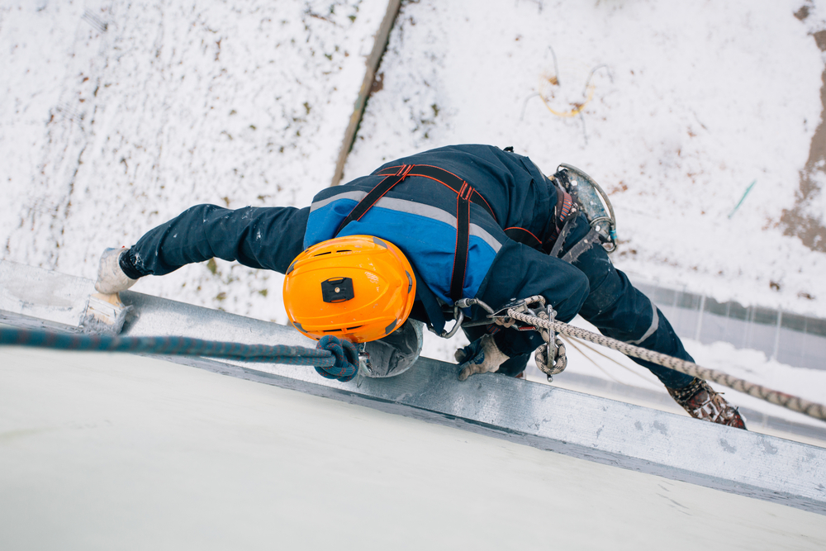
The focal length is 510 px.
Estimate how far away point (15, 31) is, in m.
2.06
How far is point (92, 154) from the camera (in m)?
2.04
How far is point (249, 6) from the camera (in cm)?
203.0
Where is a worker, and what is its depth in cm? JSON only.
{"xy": [433, 263], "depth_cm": 100.1}
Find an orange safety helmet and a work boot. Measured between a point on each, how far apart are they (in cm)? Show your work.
Orange safety helmet: at (350, 288), depth ≈ 90.6 cm
Work boot: at (706, 404), depth ≈ 146.5 cm
Difference across the image ≈ 100.9 cm
Depth difference = 146.5 - 90.6 = 55.9 cm
Distance = √(difference across the image² + depth difference²) = √(100.9² + 55.9²) = 115.3 cm
